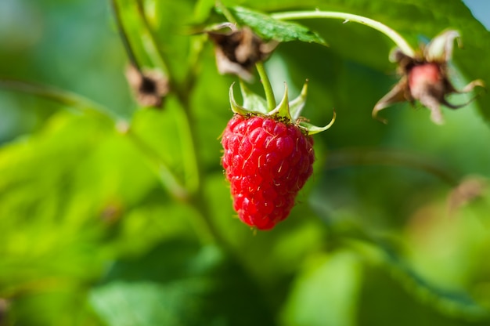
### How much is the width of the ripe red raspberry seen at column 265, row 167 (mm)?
~17 mm

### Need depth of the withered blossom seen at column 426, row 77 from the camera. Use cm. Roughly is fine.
~19 cm

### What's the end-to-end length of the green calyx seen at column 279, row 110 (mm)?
~21 mm

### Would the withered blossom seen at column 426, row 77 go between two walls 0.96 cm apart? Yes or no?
No

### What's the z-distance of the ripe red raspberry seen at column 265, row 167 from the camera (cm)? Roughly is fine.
~19 cm

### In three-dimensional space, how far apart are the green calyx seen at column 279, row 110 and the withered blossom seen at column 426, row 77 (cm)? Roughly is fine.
~3 cm

